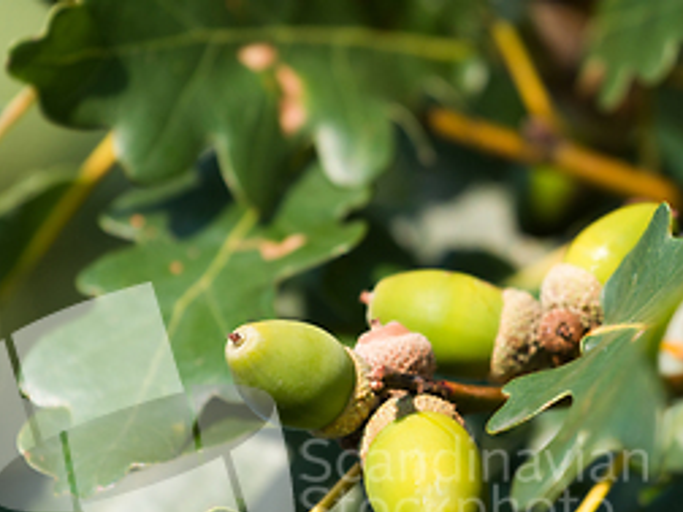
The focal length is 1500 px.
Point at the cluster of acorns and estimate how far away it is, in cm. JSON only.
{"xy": [410, 356], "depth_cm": 21.1}
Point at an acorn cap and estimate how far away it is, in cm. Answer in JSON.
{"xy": [405, 410], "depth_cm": 21.0}
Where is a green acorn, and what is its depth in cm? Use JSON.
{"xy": [424, 475], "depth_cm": 19.9}
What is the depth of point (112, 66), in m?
0.271
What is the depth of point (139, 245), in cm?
27.6
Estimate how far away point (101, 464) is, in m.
0.227
